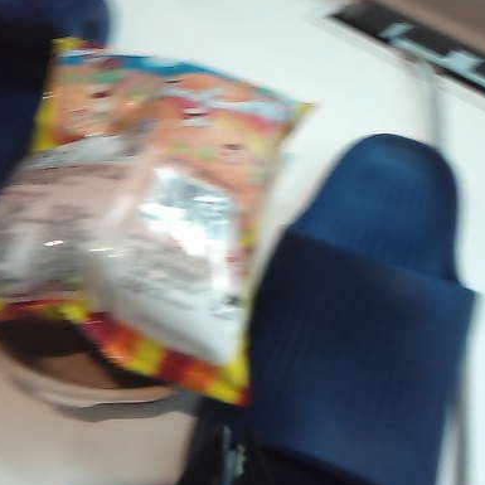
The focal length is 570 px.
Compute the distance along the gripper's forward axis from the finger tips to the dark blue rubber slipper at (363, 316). 4.8 inches in the pointing direction.
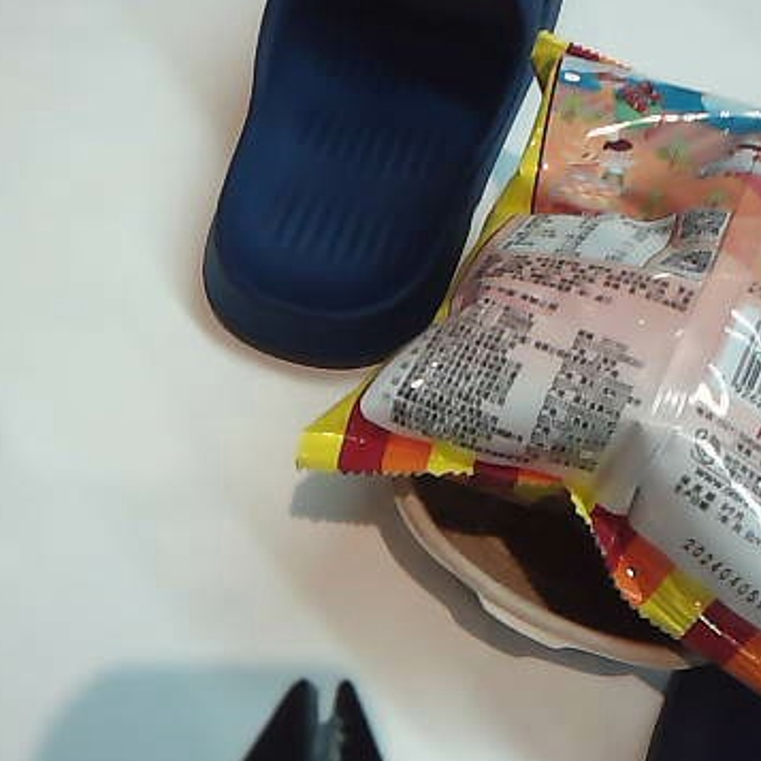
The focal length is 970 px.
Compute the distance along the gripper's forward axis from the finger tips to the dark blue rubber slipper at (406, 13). 14.3 inches in the pointing direction.
